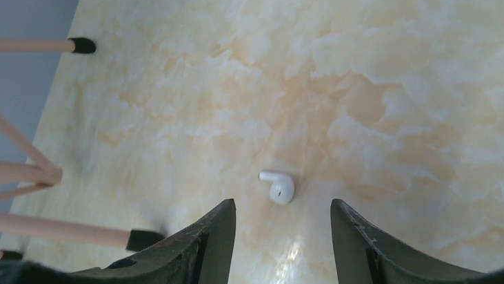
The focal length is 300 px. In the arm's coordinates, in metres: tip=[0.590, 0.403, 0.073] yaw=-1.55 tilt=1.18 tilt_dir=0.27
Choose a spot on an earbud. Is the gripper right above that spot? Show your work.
Earbud: at (281, 191)
Going straight down, the gripper lands at: (319, 211)
Offset right in the picture ≈ -0.025 m
Offset up in the picture ≈ 0.015 m
Picture right, in the arm's axes = (cos(yaw), sin(yaw)) = (cos(-1.55), sin(-1.55)) = (0.021, -1.000)
Picture up, in the arm's axes = (-sin(yaw), cos(yaw)) = (1.000, 0.021)
Move = offset right * picture right + offset up * picture up = -0.025 * (0.021, -1.000) + 0.015 * (1.000, 0.021) = (0.014, 0.025) m
Target = tip + move = (0.590, 0.403) + (0.014, 0.025) = (0.604, 0.428) m
Distance to move = sqrt(0.014^2 + 0.025^2) = 0.029 m
Lined up (within 0.02 m)? 0.029 >= 0.02, so no
